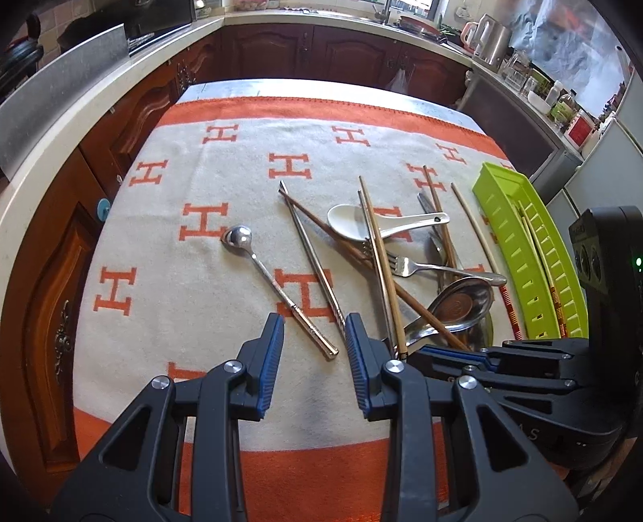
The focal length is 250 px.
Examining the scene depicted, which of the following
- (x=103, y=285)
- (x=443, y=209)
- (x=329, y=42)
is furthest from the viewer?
(x=329, y=42)

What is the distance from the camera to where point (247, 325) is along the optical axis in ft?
0.561

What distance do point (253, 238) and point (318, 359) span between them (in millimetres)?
113

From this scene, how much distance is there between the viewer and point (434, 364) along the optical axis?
12.9 cm

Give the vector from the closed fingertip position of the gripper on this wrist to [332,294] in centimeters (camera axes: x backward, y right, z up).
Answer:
(-5.7, 1.3, 0.3)

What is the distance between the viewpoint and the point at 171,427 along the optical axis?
0.054 meters

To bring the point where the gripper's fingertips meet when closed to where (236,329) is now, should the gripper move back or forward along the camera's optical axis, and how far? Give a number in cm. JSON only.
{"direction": "forward", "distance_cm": 3.8}

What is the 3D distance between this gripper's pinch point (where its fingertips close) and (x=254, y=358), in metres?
0.049

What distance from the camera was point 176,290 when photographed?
6.91 inches

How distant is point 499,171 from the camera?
26.9cm

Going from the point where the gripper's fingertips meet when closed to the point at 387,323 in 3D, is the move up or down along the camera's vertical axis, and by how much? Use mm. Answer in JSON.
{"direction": "down", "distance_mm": 21}

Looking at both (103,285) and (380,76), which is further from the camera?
(380,76)

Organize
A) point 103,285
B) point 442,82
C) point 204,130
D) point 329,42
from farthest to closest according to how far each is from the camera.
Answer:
1. point 442,82
2. point 329,42
3. point 204,130
4. point 103,285

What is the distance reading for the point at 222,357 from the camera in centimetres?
15.6

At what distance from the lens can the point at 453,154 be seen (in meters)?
0.332

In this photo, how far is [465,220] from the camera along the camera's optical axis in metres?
0.257

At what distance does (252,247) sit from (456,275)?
18.6 centimetres

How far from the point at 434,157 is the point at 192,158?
0.329m

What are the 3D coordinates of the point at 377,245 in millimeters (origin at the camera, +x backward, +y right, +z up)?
(-196, 50, 5)

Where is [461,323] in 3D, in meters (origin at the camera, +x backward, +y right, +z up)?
(-0.173, 0.122, -0.059)

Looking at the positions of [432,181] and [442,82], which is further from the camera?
[442,82]

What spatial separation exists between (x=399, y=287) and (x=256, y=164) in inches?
7.68

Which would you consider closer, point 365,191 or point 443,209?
point 365,191

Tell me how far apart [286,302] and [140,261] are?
0.138 metres

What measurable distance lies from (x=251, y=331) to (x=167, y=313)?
2.77 inches

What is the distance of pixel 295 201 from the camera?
22.5 cm

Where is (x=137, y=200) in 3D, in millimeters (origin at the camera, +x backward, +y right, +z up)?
(-214, -194, 56)
